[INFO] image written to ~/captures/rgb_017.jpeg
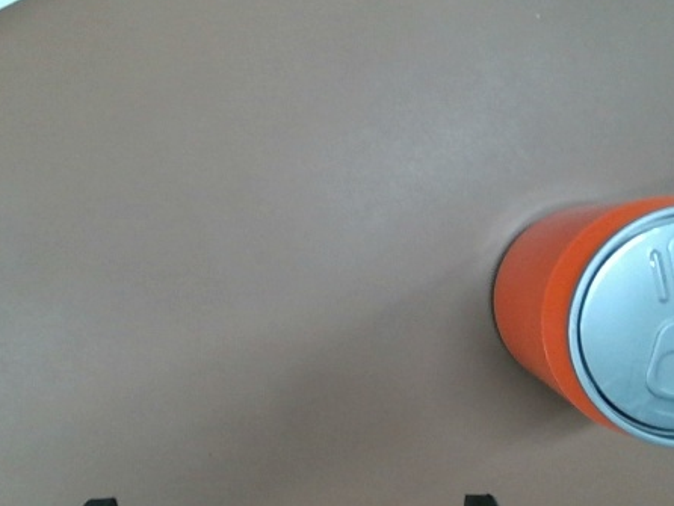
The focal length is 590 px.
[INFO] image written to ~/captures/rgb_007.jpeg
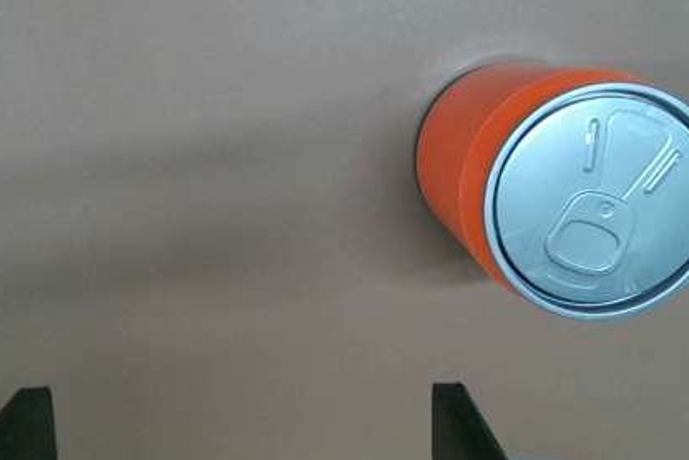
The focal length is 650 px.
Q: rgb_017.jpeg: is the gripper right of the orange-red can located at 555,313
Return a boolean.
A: False
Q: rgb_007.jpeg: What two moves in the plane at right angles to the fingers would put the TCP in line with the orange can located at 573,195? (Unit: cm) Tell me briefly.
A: That's 20.7 cm right and 0.5 cm up.
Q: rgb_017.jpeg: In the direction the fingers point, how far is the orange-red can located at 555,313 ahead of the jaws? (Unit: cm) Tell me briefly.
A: Roughly 25.3 cm ahead of the tips.
